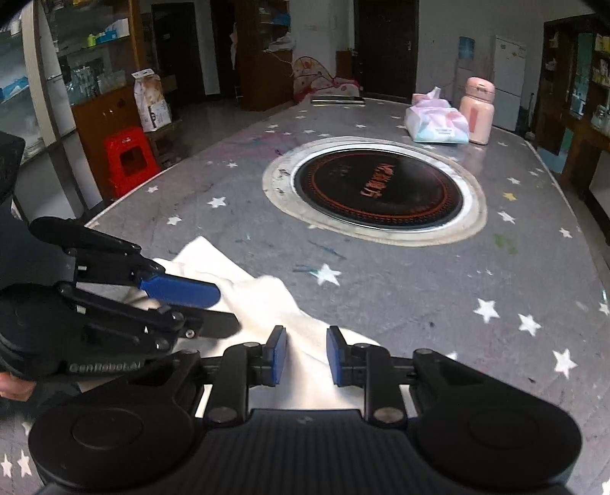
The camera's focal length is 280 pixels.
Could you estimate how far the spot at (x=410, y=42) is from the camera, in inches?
123.2 inches
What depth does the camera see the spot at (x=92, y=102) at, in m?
1.272 metres
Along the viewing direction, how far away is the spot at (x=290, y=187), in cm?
35.5 centimetres
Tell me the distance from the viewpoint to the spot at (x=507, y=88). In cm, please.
256.8 centimetres
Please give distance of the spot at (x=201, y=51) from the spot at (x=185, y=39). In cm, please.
38.4 centimetres
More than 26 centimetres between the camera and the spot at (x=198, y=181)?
yes
